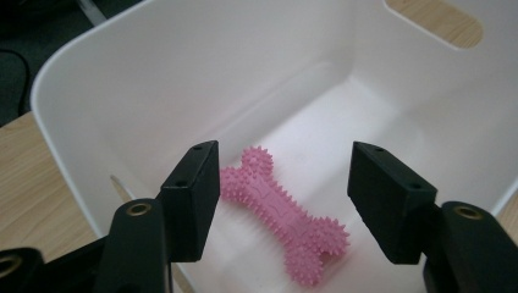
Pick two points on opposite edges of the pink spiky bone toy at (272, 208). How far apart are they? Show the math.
Actual span ~ 11.4 cm
Edges: (229, 166), (327, 261)
Span in the image = sqrt((327 - 229)**2 + (261 - 166)**2) = 136 px
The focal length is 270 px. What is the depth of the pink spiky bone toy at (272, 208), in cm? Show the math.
Depth = focal length * actual span / span in the image = 270 * 11.4 / 136 = 22.6 cm
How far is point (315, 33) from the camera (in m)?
0.273
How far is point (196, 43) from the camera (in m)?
0.191
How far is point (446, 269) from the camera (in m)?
0.063
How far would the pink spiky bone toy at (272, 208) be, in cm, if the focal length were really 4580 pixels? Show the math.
Depth = focal length * actual span / span in the image = 4580 * 11.4 / 136 = 383.9 cm
